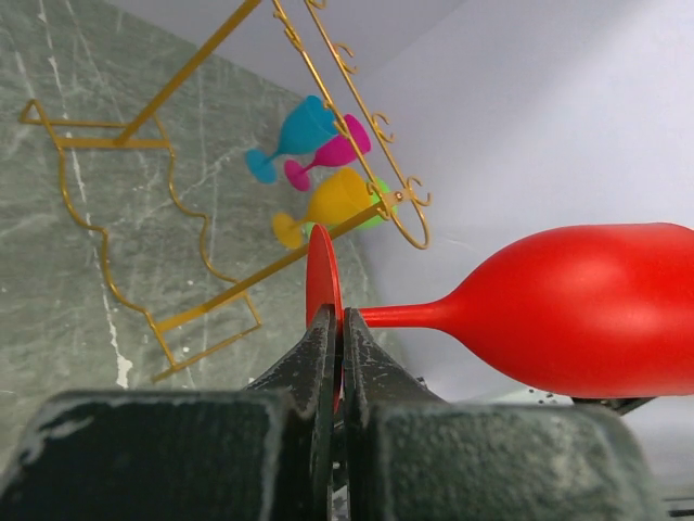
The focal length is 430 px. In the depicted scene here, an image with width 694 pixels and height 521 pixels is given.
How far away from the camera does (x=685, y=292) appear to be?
0.16m

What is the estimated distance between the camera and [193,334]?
0.55 m

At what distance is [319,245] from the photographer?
170 millimetres

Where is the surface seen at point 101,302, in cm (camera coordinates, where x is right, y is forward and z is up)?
(-27.4, 47.1, -4.3)

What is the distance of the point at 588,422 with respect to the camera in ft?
0.12

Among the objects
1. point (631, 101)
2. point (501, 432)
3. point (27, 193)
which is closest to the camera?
point (501, 432)

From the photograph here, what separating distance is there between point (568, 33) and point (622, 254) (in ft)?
2.64

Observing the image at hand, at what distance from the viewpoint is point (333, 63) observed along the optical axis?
37.97 inches

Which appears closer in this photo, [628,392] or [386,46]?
[628,392]

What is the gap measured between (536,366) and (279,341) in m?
0.53

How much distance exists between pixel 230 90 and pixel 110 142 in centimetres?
33.7

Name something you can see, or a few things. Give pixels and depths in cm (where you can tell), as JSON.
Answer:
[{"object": "bowl", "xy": [591, 309], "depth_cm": 15.9}, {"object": "golden wire wine glass rack", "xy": [192, 67]}]

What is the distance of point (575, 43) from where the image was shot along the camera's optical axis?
77.3cm

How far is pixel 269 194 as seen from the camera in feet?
2.61

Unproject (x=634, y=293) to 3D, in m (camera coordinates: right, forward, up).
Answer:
(0.109, 0.158, -0.011)

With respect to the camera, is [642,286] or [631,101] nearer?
[642,286]

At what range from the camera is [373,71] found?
1021 millimetres

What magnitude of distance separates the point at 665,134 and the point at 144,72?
86.1 centimetres
